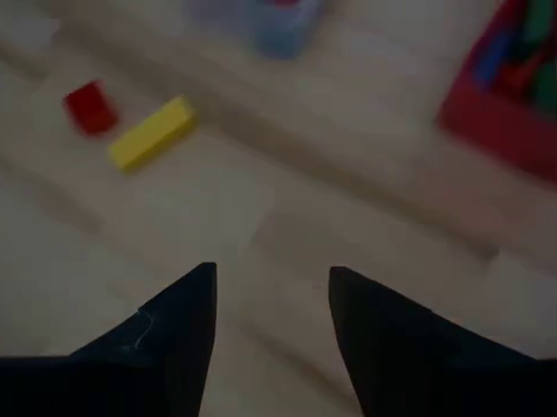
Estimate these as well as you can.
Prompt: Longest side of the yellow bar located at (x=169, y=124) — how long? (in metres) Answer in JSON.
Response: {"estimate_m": 0.075}

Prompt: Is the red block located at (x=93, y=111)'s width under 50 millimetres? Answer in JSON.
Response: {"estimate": true}

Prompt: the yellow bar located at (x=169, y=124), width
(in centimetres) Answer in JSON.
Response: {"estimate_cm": 2.8}

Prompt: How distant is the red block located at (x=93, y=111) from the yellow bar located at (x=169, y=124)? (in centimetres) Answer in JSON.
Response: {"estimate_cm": 6.3}

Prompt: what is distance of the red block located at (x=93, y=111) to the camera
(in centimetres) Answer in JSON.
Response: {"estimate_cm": 30.8}

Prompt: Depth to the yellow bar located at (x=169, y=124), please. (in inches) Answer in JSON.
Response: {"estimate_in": 12.0}

